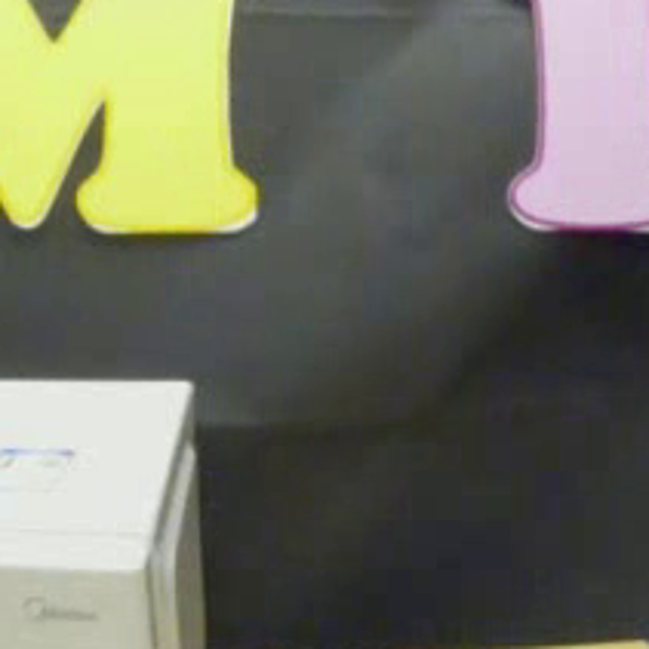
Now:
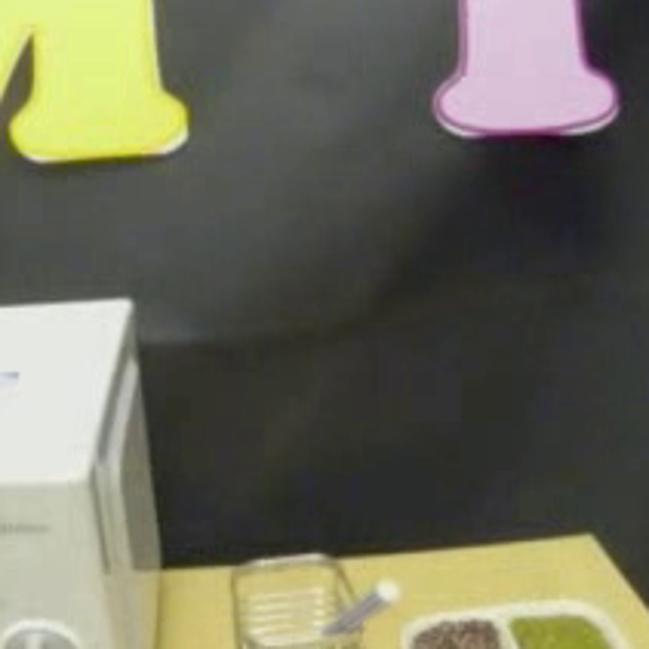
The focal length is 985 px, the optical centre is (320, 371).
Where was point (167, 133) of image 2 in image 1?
[236, 211]
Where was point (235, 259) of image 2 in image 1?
[299, 344]
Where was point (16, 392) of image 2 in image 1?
[70, 471]
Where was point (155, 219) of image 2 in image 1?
[219, 298]
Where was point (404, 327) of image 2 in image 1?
[467, 419]
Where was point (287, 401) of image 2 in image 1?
[345, 493]
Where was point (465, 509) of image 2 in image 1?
[520, 609]
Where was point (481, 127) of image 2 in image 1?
[555, 221]
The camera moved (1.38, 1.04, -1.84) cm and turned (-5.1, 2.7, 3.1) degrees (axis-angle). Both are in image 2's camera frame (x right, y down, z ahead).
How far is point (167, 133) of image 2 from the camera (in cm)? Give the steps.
Same point in image 1: (236, 211)
Lens distortion: too large to triangulate
Estimated depth ≈ 83.4 cm
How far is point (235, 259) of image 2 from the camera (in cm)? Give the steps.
Same point in image 1: (299, 344)
Lens distortion: too large to triangulate
Estimated depth ≈ 86.8 cm
